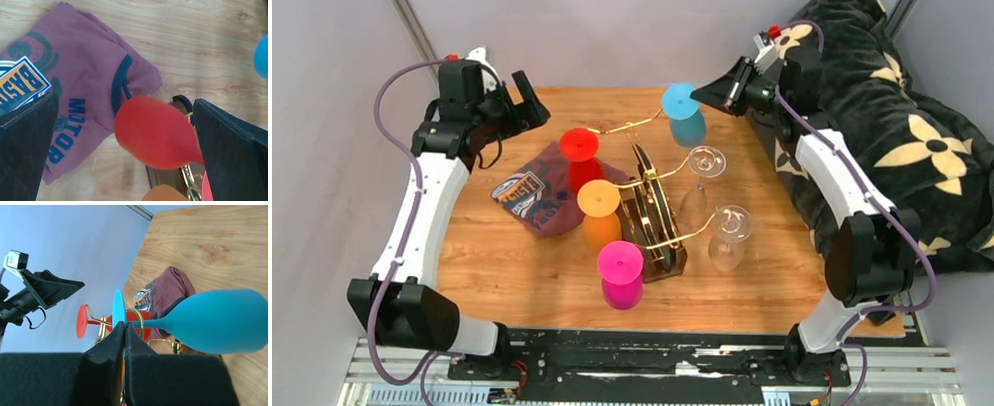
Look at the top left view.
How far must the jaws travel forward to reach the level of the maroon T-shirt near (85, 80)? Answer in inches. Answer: around 6.0 in
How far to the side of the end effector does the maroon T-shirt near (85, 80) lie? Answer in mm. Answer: left: 68 mm
